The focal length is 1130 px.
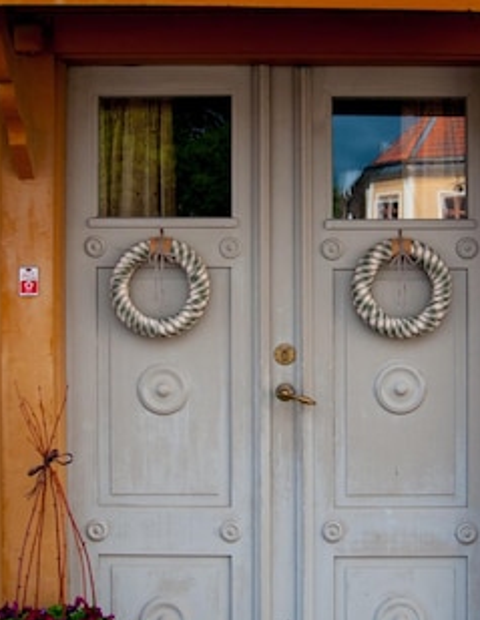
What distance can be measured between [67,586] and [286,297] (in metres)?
1.40

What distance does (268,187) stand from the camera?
4463 mm

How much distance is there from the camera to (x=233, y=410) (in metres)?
4.42

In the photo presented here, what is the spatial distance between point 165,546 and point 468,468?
1.22 meters

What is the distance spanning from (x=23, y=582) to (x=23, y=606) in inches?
4.6

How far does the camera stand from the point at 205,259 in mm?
4464

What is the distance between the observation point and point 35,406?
427cm

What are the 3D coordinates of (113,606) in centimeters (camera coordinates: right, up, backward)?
(-50, -116, -438)

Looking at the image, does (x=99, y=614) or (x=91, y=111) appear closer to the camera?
(x=99, y=614)

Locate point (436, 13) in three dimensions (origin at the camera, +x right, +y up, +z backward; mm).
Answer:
(737, 1107, -4317)

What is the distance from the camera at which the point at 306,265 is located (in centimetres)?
442

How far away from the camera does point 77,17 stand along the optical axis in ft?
14.3

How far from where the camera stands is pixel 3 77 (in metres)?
4.05

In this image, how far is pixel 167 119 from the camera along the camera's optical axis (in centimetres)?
458

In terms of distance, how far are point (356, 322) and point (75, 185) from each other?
4.02 ft

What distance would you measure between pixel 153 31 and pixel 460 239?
1.41 m

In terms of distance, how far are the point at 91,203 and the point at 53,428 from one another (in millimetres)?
902

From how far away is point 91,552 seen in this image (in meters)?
4.38

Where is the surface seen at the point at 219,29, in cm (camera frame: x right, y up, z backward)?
(-7, 105, -434)
